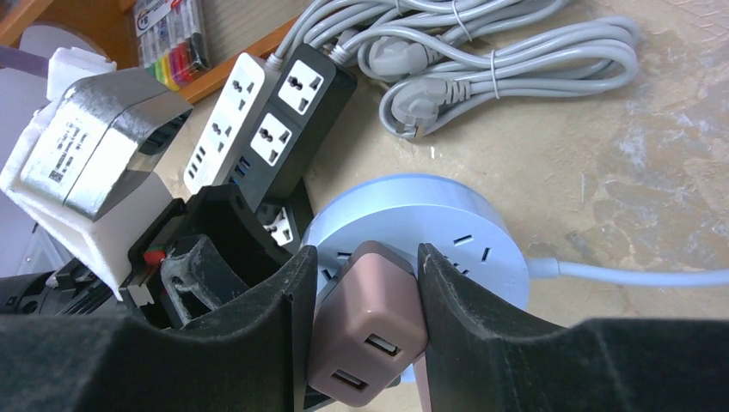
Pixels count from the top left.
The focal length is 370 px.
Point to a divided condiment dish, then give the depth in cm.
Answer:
I can't answer that: there isn't a divided condiment dish in the photo.
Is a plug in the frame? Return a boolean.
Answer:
true
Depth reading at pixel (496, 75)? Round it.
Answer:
about 25 cm
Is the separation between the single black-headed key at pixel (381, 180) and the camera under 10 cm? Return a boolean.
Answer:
I don't see a single black-headed key.
